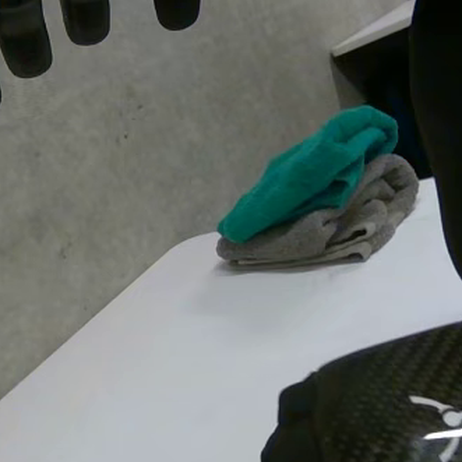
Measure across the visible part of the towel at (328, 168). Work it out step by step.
True size ~ 23.0 cm
Edges: (227, 237), (395, 124)
Apparent size = sqrt((395 - 227)**2 + (237 - 124)**2) = 202 px
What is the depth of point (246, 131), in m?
1.24
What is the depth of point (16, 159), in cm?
76.9
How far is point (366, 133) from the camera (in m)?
0.58
